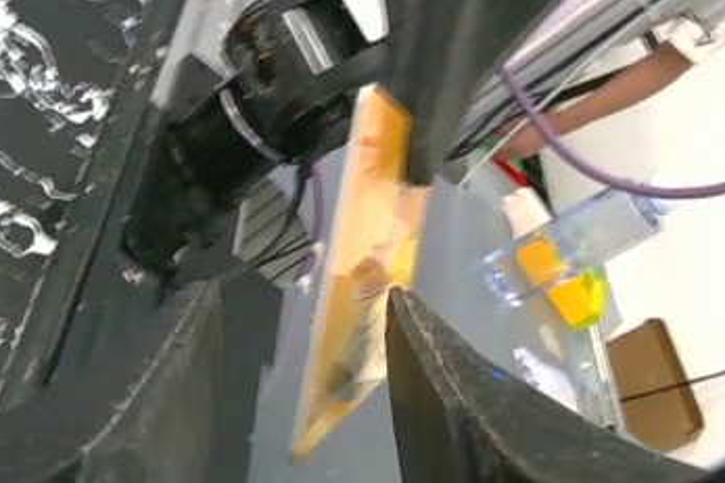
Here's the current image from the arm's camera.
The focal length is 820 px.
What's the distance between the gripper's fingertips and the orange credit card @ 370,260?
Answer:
Close to 18 millimeters.
